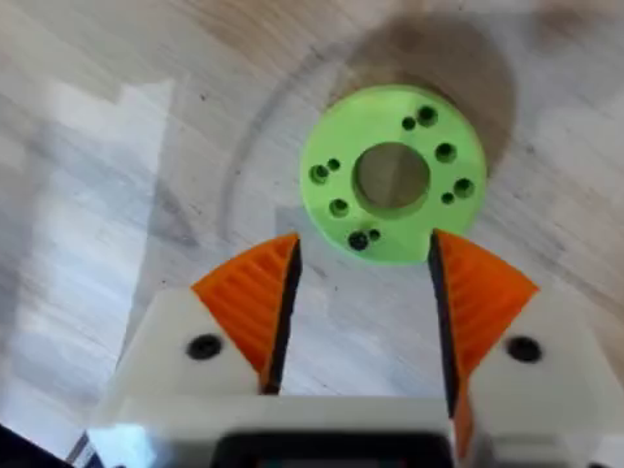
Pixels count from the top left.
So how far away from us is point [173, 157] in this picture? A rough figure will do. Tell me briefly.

263 millimetres.

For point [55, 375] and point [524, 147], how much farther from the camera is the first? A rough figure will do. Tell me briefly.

by 100 millimetres

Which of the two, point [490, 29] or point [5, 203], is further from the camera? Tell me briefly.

Looks like point [5, 203].

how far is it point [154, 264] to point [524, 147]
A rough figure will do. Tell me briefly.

Estimated: 214 millimetres.

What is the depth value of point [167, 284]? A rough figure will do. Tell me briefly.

Maybe 289 millimetres.

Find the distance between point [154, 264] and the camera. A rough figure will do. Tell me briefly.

Point [154, 264] sits about 287 millimetres away.

